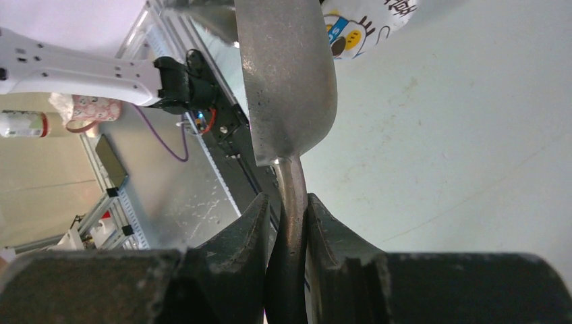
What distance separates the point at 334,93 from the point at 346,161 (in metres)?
0.355

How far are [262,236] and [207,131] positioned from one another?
0.538 meters

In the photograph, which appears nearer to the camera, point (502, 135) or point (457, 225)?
point (502, 135)

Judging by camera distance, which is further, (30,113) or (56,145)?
(56,145)

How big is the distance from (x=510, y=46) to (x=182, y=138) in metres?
0.611

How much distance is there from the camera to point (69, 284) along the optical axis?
0.032m

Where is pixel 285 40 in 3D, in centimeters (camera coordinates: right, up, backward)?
(-0.1, 4.8, -11.4)

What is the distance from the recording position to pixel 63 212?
5.637 ft

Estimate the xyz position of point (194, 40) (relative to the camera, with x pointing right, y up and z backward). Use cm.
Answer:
(-20.2, 26.3, -62.1)

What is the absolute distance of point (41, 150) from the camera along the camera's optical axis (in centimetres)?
139.3

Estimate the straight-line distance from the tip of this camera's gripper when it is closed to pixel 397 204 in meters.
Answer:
0.329

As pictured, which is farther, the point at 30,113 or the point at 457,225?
the point at 30,113

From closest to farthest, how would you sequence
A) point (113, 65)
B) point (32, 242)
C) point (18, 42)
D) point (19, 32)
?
point (18, 42)
point (113, 65)
point (19, 32)
point (32, 242)

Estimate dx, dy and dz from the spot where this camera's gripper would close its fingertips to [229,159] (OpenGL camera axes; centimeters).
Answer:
(-12.1, 2.3, -44.4)

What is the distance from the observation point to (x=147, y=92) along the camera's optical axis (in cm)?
44.8

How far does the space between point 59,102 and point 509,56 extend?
0.910m

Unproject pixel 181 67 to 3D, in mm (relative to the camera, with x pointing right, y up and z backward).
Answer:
(-186, 166, -505)

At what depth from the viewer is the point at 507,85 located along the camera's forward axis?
352 millimetres

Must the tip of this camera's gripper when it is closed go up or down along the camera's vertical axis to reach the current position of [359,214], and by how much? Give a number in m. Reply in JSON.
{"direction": "down", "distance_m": 0.066}

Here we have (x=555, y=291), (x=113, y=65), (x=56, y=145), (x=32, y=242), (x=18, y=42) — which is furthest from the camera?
(x=32, y=242)

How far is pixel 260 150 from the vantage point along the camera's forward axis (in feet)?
0.387

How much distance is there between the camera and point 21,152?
52.34 inches

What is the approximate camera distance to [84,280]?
3.3 centimetres

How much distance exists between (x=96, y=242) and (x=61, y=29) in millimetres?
625

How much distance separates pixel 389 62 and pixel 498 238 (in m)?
0.278

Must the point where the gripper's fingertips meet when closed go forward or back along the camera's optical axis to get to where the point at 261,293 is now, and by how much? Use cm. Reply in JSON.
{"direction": "back", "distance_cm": 4.2}

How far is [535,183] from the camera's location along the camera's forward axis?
34.6 cm
